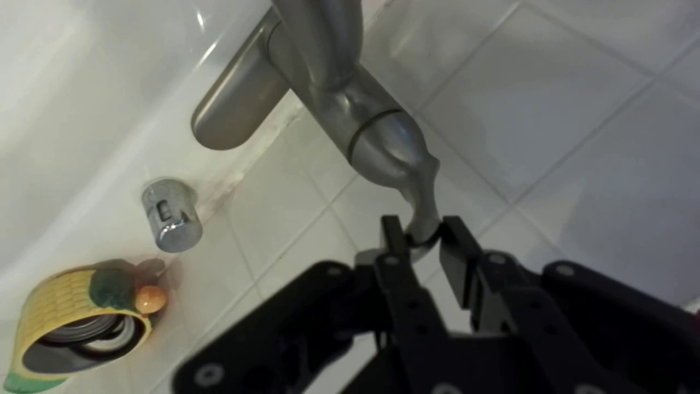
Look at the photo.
**Question:** What is the depth value of the grey tap located at (377, 126) (millimetres)? No need to be exact. Return JSON.
**Answer:** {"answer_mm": 247}

**Question:** Depth estimate for the surface at (158, 310), please. (Unit: millimetres) No need to be exact. Return JSON.
**Answer:** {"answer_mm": 478}

**Question:** Let me know the depth of the surface at (469, 76). (Unit: millimetres) No need to be exact. Return JSON.
**Answer:** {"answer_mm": 310}

**Question:** Give the depth of the surface at (191, 263) relative to the camera. (Unit: millimetres) No need to be exact. Return JSON.
**Answer:** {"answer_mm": 467}

**Question:** Can you estimate how far the surface at (78, 75) is from the surface at (278, 81) (millimetres)? No need to be exact. Return JSON.
**Answer:** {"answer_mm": 159}

**Question:** Length of the straight line joining the surface at (365, 276) and the grey tap located at (377, 126) (millimetres)? No need to be exact. Return JSON.
**Answer:** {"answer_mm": 139}

**Question:** What distance separates the surface at (278, 81) from the camera (millimetres)? No need to be exact. Return JSON.
**Answer:** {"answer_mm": 376}

